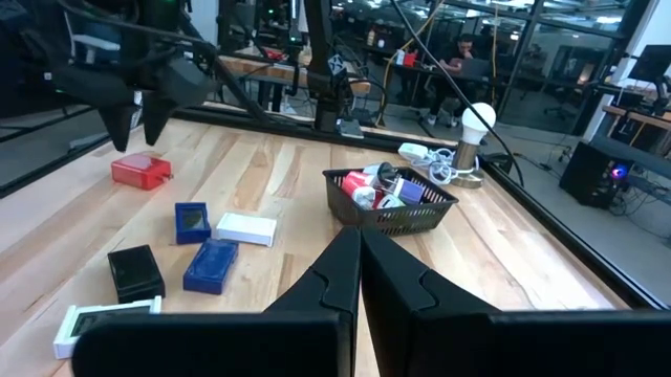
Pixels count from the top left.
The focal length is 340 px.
[request] What's the minimum gripper opening that fits around the blue block located at 206,272?
A) 1.9 cm
B) 3.5 cm
[reply] B)
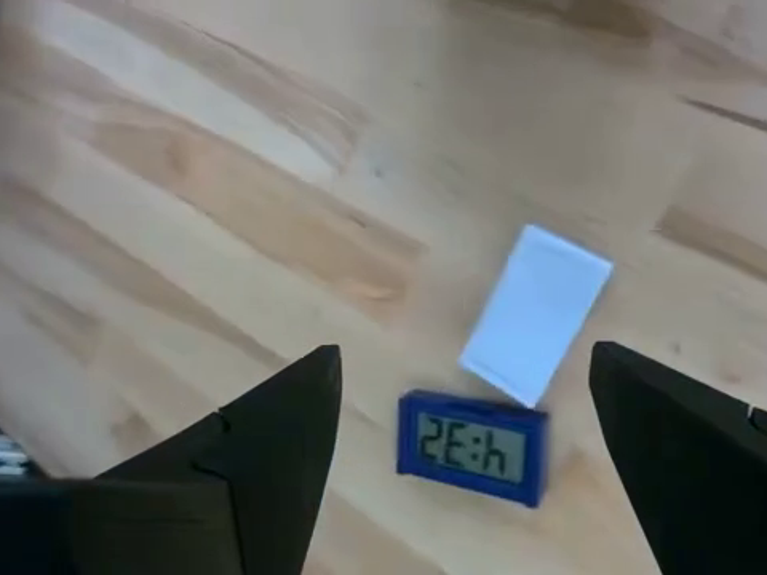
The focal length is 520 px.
[request] What's the minimum gripper opening that fits around the white rectangular block?
A) 7.2 cm
B) 1.6 cm
C) 3.4 cm
D) 15.1 cm
[reply] C)
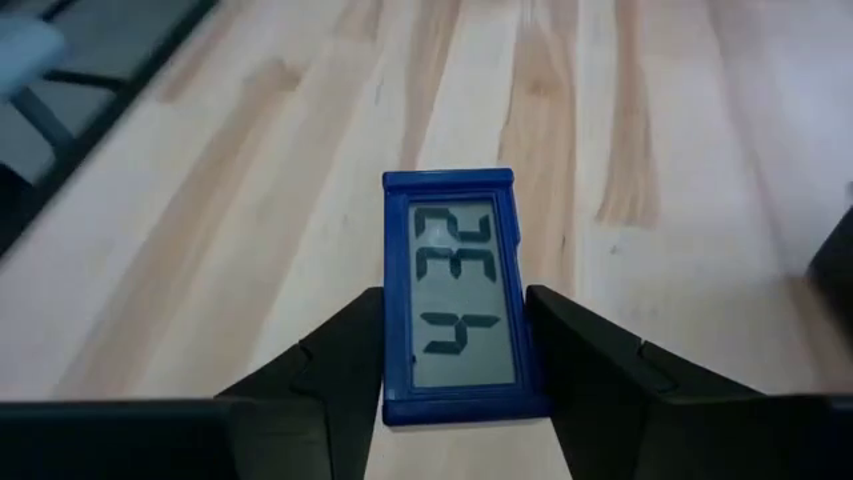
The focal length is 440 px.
[request] What's the minimum gripper opening that fits around the blue clock?
A) 6.1 cm
B) 3.1 cm
C) 12.2 cm
[reply] B)
